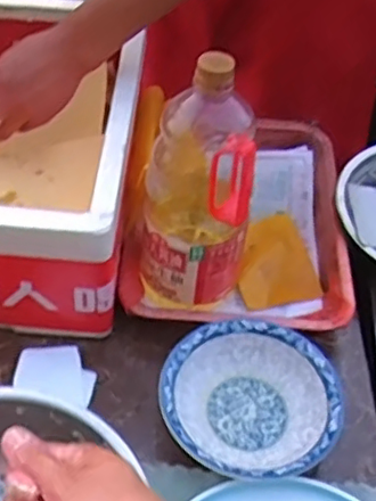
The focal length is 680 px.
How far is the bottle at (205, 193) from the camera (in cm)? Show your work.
Endpoints: (215, 51), (182, 305)
True size: about 25.8 cm
Size in pixels = sqrt((215 - 182)^2 + (305 - 51)^2) = 256 px
Distance from the camera = focal length * true size / size in pixels = 680 * 25.8 / 256 = 68.5 cm
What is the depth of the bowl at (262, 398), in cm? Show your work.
Endpoints: (158, 398), (343, 398)
True size: about 18.3 cm
Size in pixels = 343 - 158 = 185 px
Distance from the camera = focal length * true size / size in pixels = 680 * 18.3 / 185 = 67.3 cm
